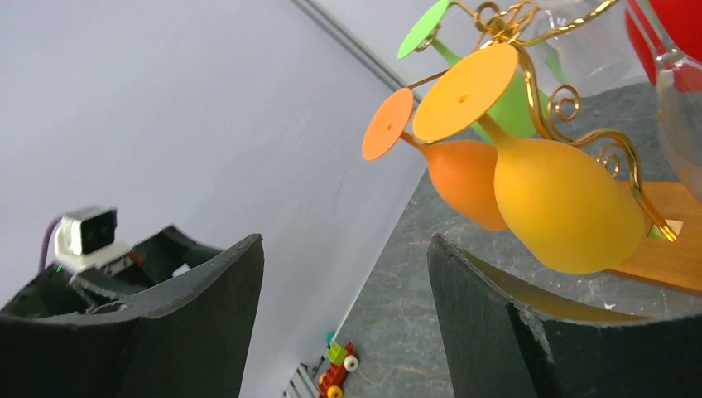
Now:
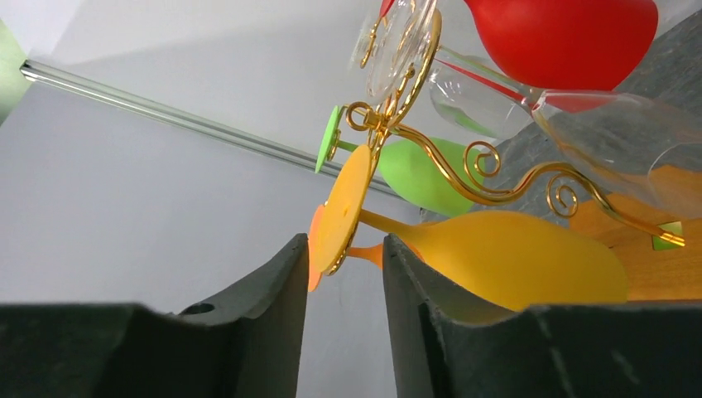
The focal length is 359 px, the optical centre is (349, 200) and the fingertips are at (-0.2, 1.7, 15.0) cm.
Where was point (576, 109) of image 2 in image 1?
[690, 88]
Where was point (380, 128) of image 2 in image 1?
[499, 37]
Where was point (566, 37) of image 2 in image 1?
out of view
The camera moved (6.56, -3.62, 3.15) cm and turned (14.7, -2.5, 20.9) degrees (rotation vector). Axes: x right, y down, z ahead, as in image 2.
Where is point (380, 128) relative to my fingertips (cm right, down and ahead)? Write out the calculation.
In image 1: (499, 37)
Lens distortion: small
Corrected for the turn = (499, 37) rotated by (-14.7, 2.5, -20.9) degrees = (455, 94)
Shift in x = 455 - 380 = 75 px
Pixels from centre = 455 - 349 = 106 px
Depth = (focal length * move right - pixels from centre * move ahead) / shift = (359 * 6.56 - 106 * 3.15) / 75 = (2355.04 - 333.9) / 75 = 2021.14 / 75 = 26.9 cm
Right of the camera = (x - centre x) * depth / focal length = (380 - 349) * 26.9 / 359 = 2.3 cm
Down from the camera = (y - centre y) * depth / focal length = (128 - 200) * 26.9 / 359 = -5.4 cm
Offset = (right, down, depth) - fingertips = (2.3, -5.4, 26.9) - (-0.2, 1.7, 15.0) = (2.5, -7.1, 11.9) cm
Between the fingers? no
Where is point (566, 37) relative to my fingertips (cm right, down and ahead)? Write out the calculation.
In image 1: out of view, so can't triangulate
Depth ≈ 23.4 cm
Right of the camera ≈ 14.3 cm
Down from the camera ≈ -10.7 cm
Offset = (right, down, depth) - fingertips = (14.3, -10.7, 23.4) - (-0.2, 1.7, 15.0) = (14.5, -12.4, 8.4) cm
Between the fingers? no
